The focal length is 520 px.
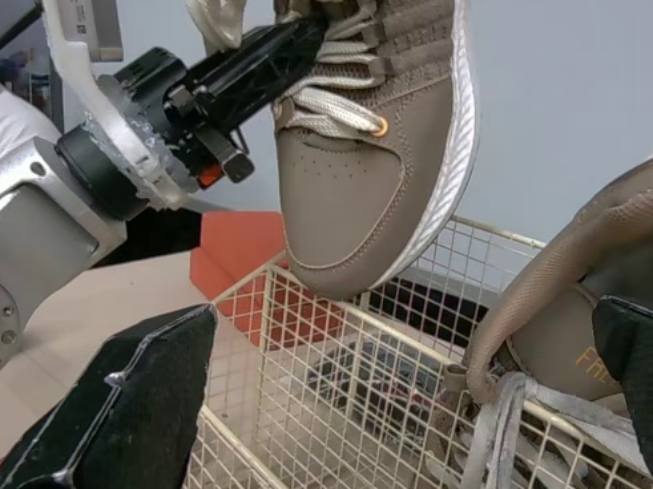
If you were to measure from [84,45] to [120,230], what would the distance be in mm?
79

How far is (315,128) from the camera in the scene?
0.226m

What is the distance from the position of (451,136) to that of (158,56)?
127mm

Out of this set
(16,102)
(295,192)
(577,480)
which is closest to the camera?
(577,480)

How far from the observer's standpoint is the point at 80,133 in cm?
22.4

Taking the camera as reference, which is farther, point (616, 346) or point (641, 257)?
point (641, 257)

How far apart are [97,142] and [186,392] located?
0.163m

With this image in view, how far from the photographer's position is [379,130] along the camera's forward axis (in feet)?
0.689

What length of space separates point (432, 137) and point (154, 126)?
4.41 inches

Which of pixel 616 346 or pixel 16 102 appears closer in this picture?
pixel 616 346

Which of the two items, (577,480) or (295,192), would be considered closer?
(577,480)

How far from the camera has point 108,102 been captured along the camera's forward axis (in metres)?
0.203

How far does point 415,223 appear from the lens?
214mm

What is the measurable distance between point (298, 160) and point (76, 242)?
10.1 centimetres

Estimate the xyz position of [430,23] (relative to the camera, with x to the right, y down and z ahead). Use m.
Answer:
(0.039, -0.083, 0.194)

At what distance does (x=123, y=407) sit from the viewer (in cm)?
6.5

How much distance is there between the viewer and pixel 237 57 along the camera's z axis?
0.218 metres

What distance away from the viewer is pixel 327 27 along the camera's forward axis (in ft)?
0.725

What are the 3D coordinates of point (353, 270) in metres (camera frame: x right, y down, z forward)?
(0.012, 0.012, 0.228)

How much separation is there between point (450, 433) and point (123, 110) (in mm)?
185

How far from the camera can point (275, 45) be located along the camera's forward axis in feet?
0.716

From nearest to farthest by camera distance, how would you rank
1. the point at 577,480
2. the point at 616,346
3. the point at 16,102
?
the point at 616,346 → the point at 577,480 → the point at 16,102

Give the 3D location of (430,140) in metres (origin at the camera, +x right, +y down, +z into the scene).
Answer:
(0.040, -0.041, 0.202)
